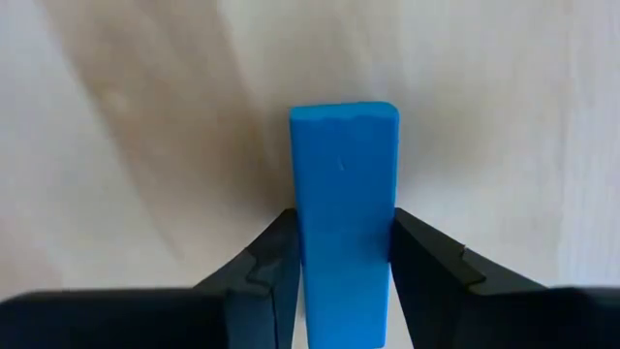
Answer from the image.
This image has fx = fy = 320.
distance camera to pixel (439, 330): 68 millimetres.
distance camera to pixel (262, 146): 110 millimetres.
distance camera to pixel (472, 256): 70 millimetres.
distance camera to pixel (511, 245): 124 millimetres.
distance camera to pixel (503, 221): 120 millimetres.
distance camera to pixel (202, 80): 102 millimetres.
